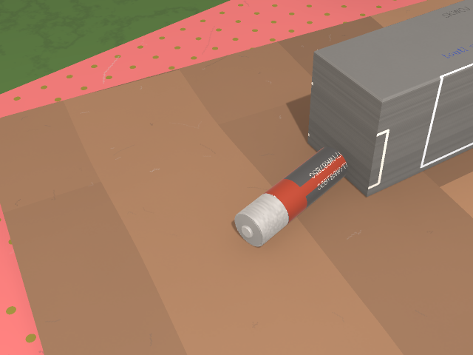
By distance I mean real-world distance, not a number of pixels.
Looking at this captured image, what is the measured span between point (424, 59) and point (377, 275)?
0.082 m

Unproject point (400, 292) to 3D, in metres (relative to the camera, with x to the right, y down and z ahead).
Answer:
(0.055, 0.038, 0.206)

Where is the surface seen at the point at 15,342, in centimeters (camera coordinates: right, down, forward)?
(-7.1, 5.3, 19.8)

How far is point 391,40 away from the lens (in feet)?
0.783

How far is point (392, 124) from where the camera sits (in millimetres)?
220

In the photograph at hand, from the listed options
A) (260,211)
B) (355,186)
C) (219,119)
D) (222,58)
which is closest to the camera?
(260,211)

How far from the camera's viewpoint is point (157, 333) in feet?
0.642

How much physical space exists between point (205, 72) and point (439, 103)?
12.5 centimetres

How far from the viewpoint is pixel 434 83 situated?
8.59 inches

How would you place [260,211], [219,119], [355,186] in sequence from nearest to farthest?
[260,211]
[355,186]
[219,119]

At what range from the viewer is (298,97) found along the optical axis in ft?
0.956

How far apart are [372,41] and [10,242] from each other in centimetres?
15.8

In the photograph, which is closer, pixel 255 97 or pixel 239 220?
pixel 239 220

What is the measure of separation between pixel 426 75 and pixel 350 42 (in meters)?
0.034

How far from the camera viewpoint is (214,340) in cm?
19.3

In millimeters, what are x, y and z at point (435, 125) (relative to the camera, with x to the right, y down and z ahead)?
(76, -20, 235)

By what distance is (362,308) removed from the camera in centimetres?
20.1

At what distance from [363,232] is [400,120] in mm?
43

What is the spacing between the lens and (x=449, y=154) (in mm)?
253

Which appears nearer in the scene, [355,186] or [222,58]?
[355,186]

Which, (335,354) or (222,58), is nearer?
(335,354)

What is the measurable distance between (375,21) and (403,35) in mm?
110

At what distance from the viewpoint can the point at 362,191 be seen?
9.45 inches
